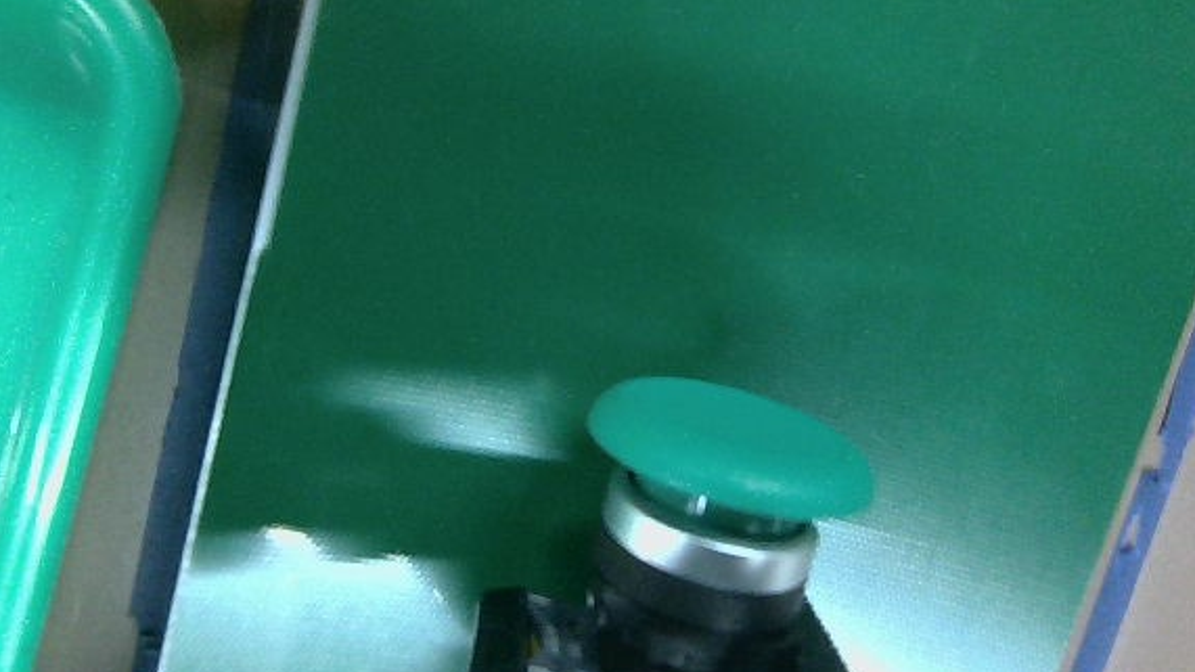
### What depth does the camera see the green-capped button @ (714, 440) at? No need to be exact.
It's 0.13 metres away.

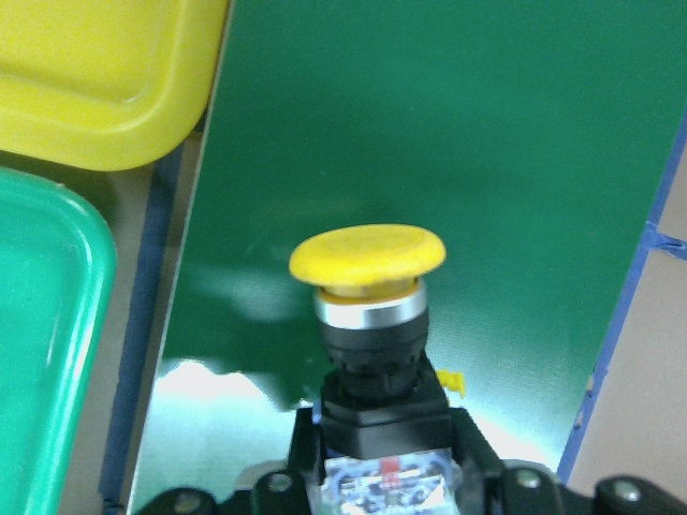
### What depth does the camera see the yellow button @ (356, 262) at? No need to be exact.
It's 0.12 metres away.

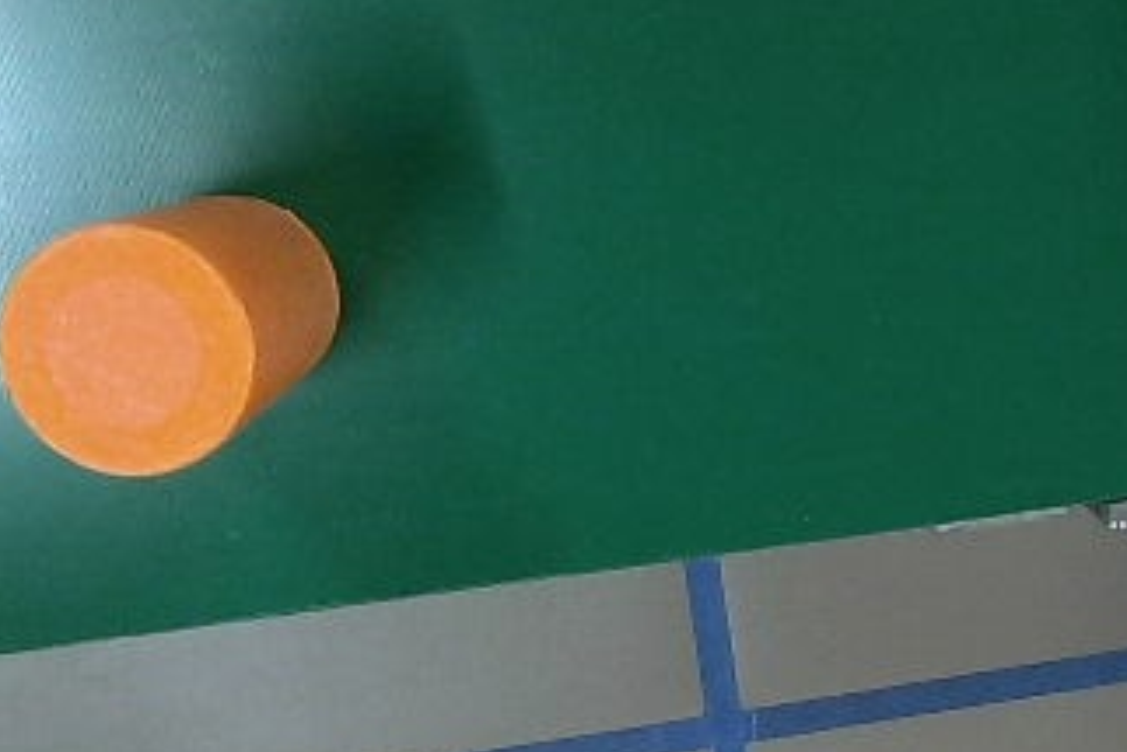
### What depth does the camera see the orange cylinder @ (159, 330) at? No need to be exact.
It's 0.28 metres away.

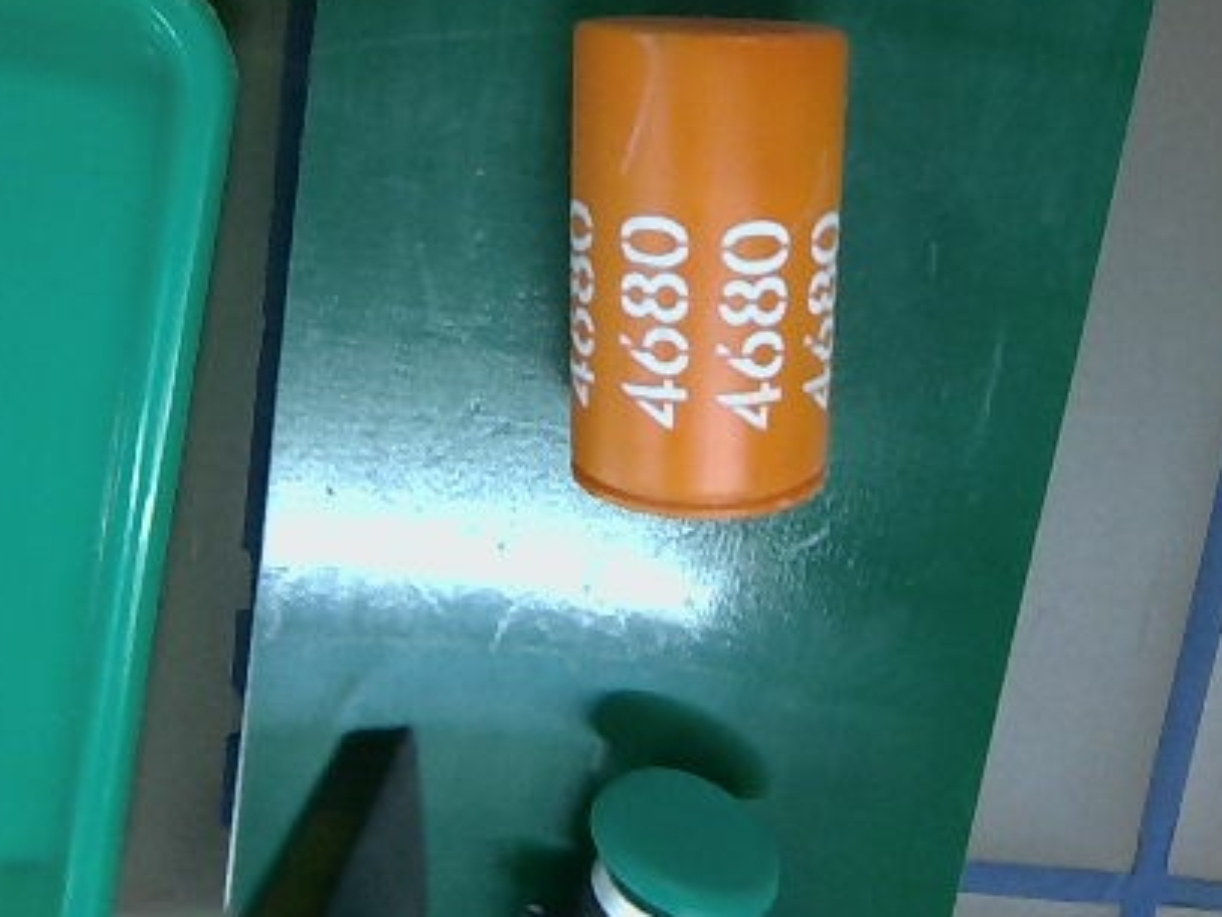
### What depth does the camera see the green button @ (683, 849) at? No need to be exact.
It's 0.27 metres away.

